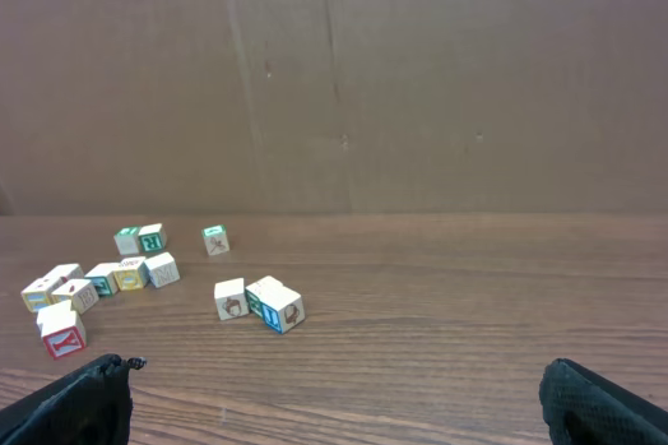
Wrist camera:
- From this photo, how wide is the lettered cube @ [133, 269], in centimeters? Number only.
= 3.8
- Depth reading at the X-marked cube @ [75, 291], in centimeters? Number only.
= 47.1
